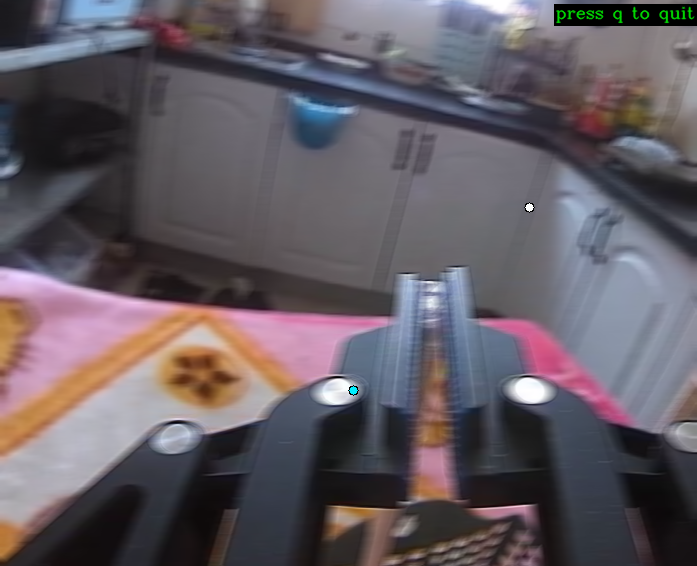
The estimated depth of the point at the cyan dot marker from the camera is eight centimetres.
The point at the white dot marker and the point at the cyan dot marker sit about one hundred fifty-nine centimetres from each other.
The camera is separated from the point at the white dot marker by one hundred fifty-five centimetres.
